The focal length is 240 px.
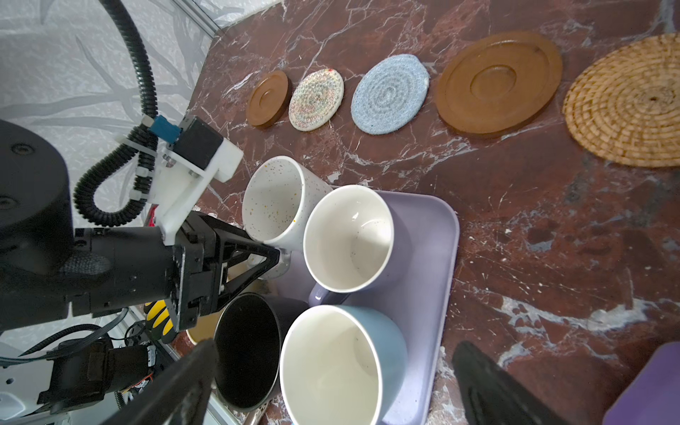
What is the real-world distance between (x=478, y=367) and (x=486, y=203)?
0.640 ft

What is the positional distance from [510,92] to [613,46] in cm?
7.9

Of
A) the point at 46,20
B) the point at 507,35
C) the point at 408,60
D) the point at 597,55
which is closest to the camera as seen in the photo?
the point at 597,55

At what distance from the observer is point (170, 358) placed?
42.9 cm

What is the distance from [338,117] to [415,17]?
0.531ft

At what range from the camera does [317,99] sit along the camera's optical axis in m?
0.39

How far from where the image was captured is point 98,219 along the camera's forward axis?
16.2 centimetres

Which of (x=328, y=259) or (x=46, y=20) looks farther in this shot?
(x=46, y=20)

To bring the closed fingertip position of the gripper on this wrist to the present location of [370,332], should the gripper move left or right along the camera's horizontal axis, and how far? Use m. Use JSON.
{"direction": "right", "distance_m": 0.028}

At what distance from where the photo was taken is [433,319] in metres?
0.23

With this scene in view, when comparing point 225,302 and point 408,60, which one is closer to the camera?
point 225,302

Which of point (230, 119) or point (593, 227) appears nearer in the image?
point (593, 227)

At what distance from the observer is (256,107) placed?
0.47 meters

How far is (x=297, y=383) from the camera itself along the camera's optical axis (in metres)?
0.18

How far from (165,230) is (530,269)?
0.30 meters

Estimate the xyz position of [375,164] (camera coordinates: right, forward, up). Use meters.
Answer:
(0.058, 0.310, 0.059)

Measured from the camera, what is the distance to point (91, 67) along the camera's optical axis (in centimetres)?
55.2

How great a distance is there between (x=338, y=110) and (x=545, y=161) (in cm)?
25.7

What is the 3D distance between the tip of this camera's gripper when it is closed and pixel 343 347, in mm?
166

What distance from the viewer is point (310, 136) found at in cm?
38.4

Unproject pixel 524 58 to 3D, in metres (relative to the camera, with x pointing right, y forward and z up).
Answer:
(0.194, 0.239, 0.146)

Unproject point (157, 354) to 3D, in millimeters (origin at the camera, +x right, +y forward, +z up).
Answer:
(-317, 438, -240)

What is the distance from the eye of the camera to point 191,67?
71.1cm

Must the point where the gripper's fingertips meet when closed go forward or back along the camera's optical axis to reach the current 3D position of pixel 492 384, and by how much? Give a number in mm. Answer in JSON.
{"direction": "back", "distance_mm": 24}

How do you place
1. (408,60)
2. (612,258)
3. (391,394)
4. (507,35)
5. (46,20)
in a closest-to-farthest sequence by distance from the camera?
(391,394) < (612,258) < (507,35) < (408,60) < (46,20)

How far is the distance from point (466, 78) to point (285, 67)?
1.105 feet

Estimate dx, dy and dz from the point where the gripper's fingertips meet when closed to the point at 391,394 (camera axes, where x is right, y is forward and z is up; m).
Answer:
(0.042, 0.067, -0.063)
